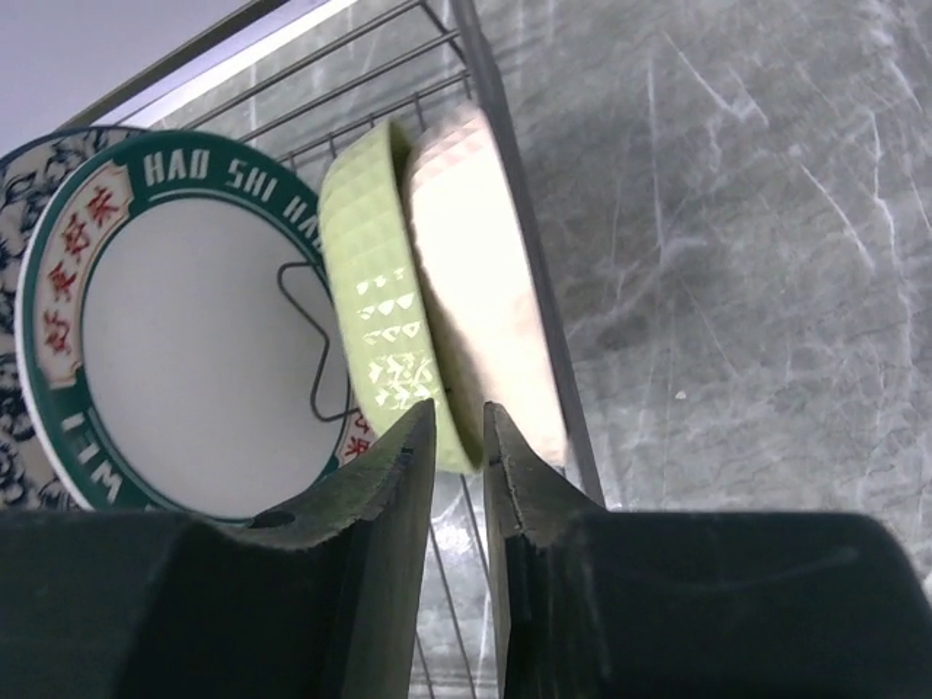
(1) Toward the white plate at (172, 363) in the image: is the rack at (455, 666) moved up or down?
Solution: up
(2) Seen from the wrist camera, is moving the white plate at (172, 363) toward the green bowl at (402, 364) a move to the right or to the left?
Solution: right
(3) To place the rack at (455, 666) at the white plate at (172, 363), which direction across the image would it travel, left or right?
Solution: left
(4) Which vertical direction in the frame gets the rack at (455, 666) over to the green bowl at (402, 364)?
Solution: up
(5) If the rack at (455, 666) stays put, does the white plate at (172, 363) need a nudge closer to the camera or farther from the camera to meet it?
Solution: farther
(6) is the green bowl at (402, 364) closer to the camera than the rack at (455, 666) or farther? one word please
Solution: closer
